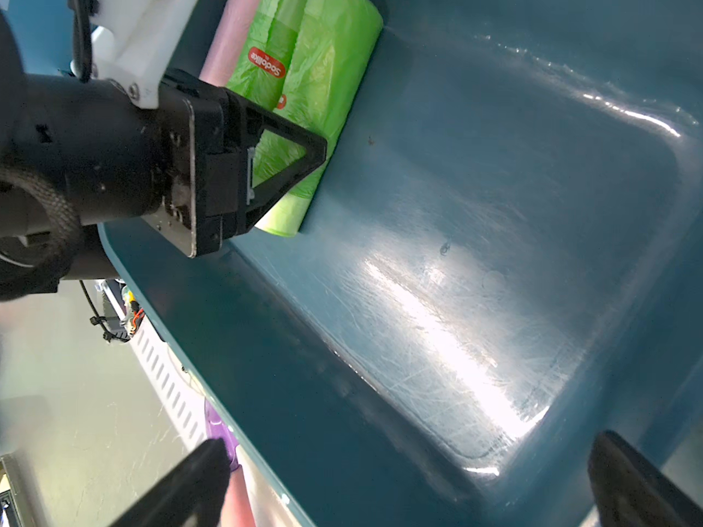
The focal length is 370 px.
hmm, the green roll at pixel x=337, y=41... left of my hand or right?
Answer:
Pretty sure it's left.
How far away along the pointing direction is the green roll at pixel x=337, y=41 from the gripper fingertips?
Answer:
That'd be 18.4 cm.
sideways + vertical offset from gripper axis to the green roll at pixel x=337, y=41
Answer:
Go 3.8 cm to the left and 9.7 cm up.
